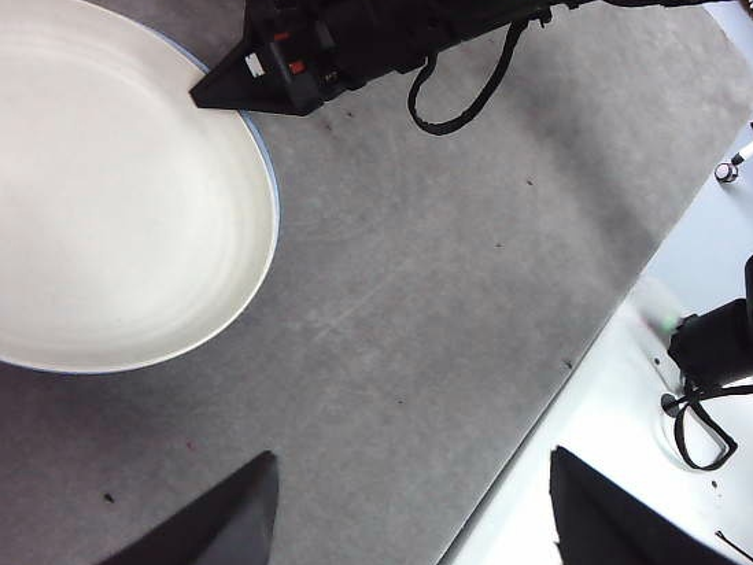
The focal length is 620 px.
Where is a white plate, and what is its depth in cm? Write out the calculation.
Pixel: (124, 200)
Edge pixels: (122, 369), (123, 18)
Size in pixels = sqrt((123 - 122)^2 + (369 - 18)^2) = 351 px
True size: about 17.1 cm
Depth = focal length * true size / size in pixels = 620 * 17.1 / 351 = 30.2 cm
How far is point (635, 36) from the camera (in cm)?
71.1
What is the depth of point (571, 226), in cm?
53.3
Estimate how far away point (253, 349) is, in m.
0.36
